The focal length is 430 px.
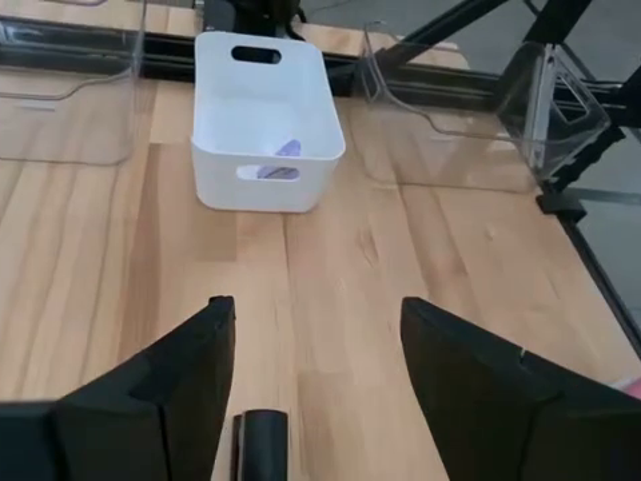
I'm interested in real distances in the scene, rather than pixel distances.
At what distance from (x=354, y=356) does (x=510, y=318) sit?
0.17 meters

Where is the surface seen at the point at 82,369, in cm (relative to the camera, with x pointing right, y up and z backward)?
(-17.6, -9.5, -30.2)

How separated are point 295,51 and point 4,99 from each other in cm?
30.2

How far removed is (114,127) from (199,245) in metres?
0.16

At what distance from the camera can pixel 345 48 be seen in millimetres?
657

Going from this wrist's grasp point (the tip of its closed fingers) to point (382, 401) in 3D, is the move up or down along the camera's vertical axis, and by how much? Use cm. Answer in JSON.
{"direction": "down", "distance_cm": 10.7}

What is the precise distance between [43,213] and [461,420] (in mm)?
406

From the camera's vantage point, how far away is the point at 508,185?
53.8 centimetres

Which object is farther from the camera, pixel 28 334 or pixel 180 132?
pixel 180 132

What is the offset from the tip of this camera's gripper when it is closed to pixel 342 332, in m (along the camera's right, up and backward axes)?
(0.018, -0.059, -0.264)

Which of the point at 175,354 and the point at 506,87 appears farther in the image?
the point at 506,87

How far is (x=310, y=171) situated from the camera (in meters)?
0.39

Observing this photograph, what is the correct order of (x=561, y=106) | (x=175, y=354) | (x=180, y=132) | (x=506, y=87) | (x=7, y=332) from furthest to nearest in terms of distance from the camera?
1. (x=506, y=87)
2. (x=561, y=106)
3. (x=180, y=132)
4. (x=7, y=332)
5. (x=175, y=354)

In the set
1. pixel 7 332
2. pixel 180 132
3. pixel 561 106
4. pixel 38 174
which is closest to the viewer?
pixel 7 332

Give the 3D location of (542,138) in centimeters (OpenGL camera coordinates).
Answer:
(28.6, 13.2, -58.6)

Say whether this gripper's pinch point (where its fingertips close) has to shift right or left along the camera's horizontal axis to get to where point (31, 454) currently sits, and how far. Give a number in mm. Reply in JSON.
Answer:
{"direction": "left", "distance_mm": 24}

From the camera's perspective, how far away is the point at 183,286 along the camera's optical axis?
1.188ft

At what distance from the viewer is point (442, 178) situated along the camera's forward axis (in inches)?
20.08

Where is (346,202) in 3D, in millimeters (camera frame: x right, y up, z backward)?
(27, 41, -470)

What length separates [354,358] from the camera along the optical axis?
362 mm

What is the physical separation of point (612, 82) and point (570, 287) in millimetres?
472

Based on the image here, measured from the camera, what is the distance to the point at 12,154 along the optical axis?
0.39 meters

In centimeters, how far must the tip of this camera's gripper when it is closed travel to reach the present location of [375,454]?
25.5

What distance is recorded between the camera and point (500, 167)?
0.51 m

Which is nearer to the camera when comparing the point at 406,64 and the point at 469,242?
the point at 469,242

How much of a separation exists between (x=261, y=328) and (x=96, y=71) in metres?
0.39

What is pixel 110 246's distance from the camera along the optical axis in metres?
0.37
